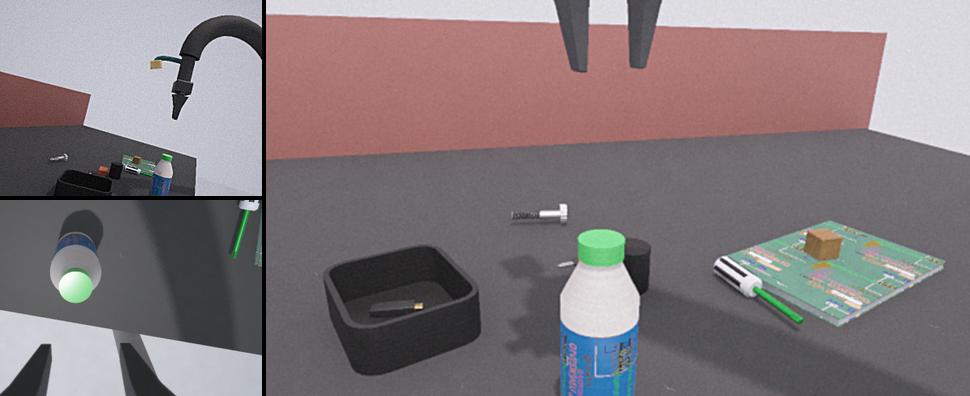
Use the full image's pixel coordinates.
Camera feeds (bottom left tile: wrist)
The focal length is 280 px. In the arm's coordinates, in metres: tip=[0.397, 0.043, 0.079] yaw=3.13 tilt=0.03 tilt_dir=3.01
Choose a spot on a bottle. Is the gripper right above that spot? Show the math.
Bottle: pixel (75, 266)
Spot straight below the gripper: (81, 282)
Offset right in the image: about -0.005 m
Offset up in the image: about 0.009 m
Image right, in the arm's axes = (cos(yaw), sin(yaw)) = (cos(3.13), sin(3.13)) = (-1.000, 0.012)
Image up, in the arm's axes = (-sin(yaw), cos(yaw)) = (-0.012, -1.000)
Move = offset right * image right + offset up * image up = -0.005 * (-1.000, 0.012) + 0.009 * (-0.012, -1.000) = (0.005, -0.009) m
New position = tip + move = (0.397, 0.043) + (0.005, -0.009) = (0.402, 0.034) m
Distance to move = sqrt(0.005^2 + (-0.009)^2) = 0.010 m
Lined up (within 0.02 m)? 0.010 < 0.02, so yes
